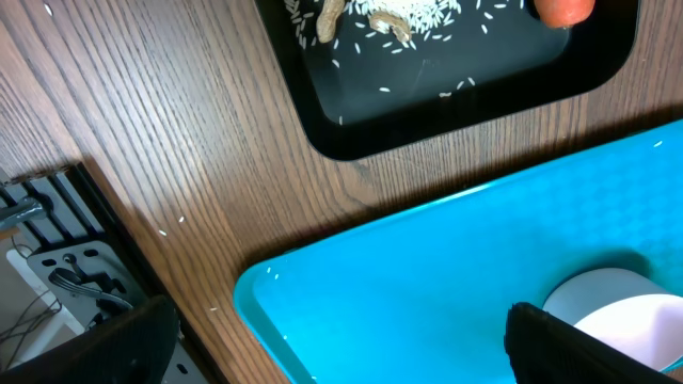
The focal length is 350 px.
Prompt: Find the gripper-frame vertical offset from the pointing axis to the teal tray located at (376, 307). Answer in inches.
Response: down by 6.8

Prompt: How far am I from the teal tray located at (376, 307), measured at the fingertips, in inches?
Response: 9.8

